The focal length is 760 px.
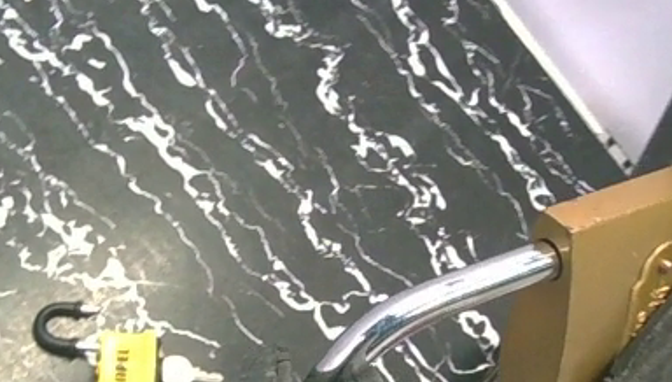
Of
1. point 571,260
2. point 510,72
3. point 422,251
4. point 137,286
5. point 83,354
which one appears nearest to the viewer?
point 571,260

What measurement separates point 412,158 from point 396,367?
188 millimetres

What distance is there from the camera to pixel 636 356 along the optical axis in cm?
15.2

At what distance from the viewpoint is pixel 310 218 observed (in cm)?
60.0

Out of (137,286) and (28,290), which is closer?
(28,290)

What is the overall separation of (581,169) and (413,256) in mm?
237

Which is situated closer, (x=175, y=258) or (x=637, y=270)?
(x=637, y=270)

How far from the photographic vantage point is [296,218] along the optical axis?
1.951ft

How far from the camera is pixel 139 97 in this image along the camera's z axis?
57.6 cm

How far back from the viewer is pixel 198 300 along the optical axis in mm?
532

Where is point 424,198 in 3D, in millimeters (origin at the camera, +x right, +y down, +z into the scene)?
(76, 8, 659)

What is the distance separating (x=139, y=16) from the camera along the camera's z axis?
605mm

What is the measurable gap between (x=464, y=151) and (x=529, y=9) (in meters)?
0.212

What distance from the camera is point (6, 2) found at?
22.06 inches

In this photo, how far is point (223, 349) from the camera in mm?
525

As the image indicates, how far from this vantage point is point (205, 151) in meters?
0.583

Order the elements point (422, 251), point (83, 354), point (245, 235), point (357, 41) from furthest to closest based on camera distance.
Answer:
point (357, 41)
point (422, 251)
point (245, 235)
point (83, 354)

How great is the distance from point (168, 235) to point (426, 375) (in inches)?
8.96

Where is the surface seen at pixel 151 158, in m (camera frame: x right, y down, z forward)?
(-0.135, -0.022, 0.560)

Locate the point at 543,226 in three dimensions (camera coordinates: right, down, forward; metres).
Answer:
(0.039, 0.007, 0.142)

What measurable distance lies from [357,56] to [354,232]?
16.9 cm

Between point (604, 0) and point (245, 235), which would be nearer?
point (245, 235)

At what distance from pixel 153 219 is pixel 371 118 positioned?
0.221 m
